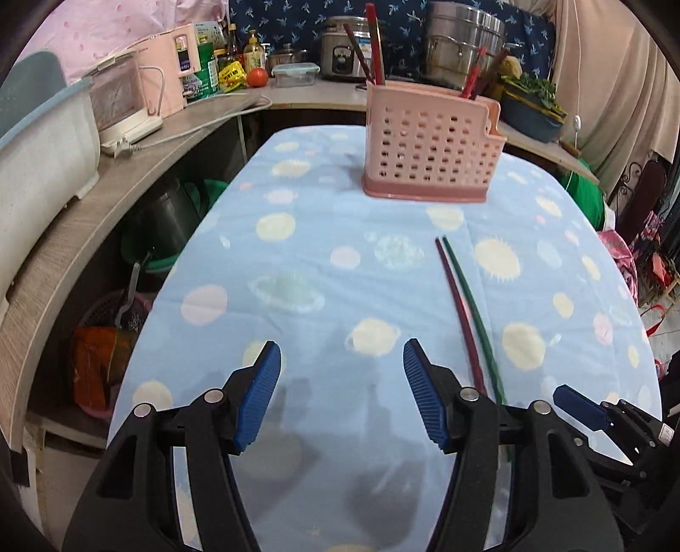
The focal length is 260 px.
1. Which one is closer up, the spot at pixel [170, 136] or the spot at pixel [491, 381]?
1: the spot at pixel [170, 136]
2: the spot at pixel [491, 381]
2
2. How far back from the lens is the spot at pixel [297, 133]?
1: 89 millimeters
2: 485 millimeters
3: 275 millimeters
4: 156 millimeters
2
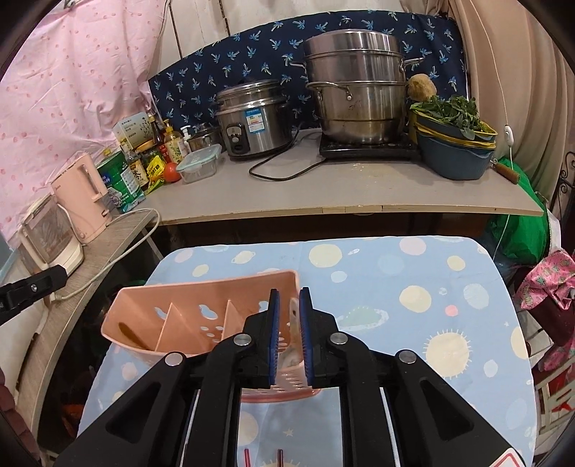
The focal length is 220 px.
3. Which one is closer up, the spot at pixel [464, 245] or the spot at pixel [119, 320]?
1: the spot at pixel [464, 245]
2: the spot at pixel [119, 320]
2
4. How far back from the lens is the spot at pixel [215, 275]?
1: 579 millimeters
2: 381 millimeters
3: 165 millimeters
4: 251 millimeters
2
